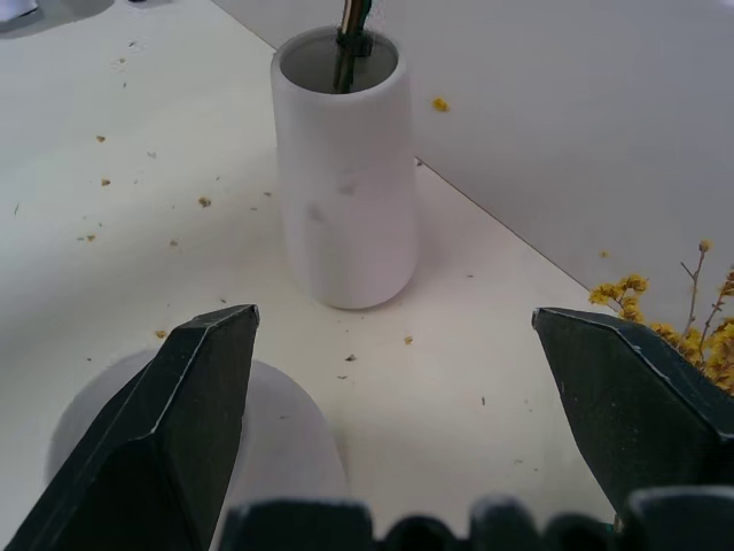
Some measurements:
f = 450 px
the spot at pixel (209, 400) distance to camera: 0.074 m
the spot at pixel (406, 393) distance from lens: 0.265 m
how much farther the spot at pixel (358, 425) is than the spot at pixel (229, 372): 0.168 m
the spot at pixel (371, 177) observed depth: 0.207 m
the spot at pixel (120, 51) z-depth: 0.463 m
the spot at pixel (406, 393) to the spot at pixel (209, 400) straight line: 0.204 m
